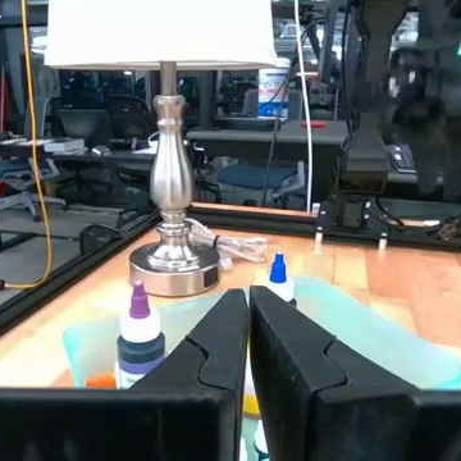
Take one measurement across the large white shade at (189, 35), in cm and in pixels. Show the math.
True span: about 26.2 cm
Endpoints: (49, 35), (272, 35)
Apparent span = 272 - 49 = 223 px
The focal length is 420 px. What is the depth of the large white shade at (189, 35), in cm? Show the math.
Distance = focal length * true span / apparent span = 420 * 26.2 / 223 = 49.3 cm
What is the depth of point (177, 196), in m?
0.524
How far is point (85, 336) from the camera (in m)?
0.322
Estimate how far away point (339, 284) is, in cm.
55.6
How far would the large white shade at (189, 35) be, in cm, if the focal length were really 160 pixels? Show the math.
Distance = focal length * true span / apparent span = 160 * 26.2 / 223 = 18.8 cm
